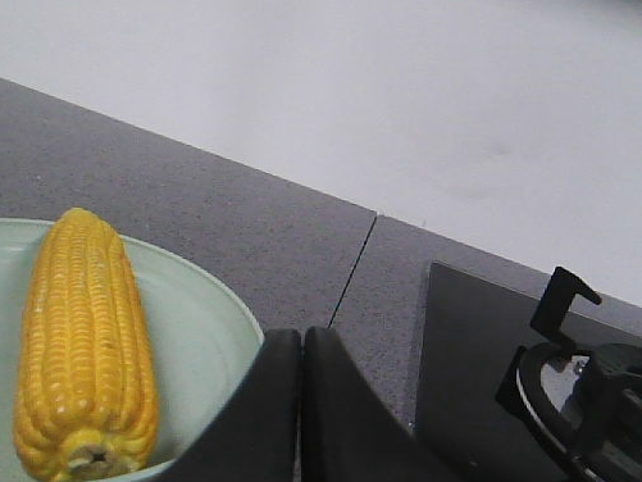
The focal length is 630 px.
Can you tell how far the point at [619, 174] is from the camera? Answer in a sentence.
The point at [619, 174] appears at a camera distance of 23.9 inches.

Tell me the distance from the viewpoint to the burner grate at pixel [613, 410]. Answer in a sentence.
The burner grate at pixel [613, 410] sits 13.0 inches from the camera.

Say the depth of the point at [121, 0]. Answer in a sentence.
The range from the camera to the point at [121, 0] is 25.4 inches.

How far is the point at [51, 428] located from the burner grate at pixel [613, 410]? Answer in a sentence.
A string stretched from the point at [51, 428] to the burner grate at pixel [613, 410] would measure 10.4 inches.

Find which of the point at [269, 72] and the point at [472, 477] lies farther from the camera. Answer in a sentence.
Between the point at [269, 72] and the point at [472, 477], the one lying at greater depth is the point at [269, 72].

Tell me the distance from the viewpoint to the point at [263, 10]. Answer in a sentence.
The range from the camera to the point at [263, 10] is 24.5 inches.

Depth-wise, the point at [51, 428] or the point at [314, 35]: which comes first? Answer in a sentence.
Of the point at [51, 428] and the point at [314, 35], the one in front from the camera's view is the point at [51, 428].

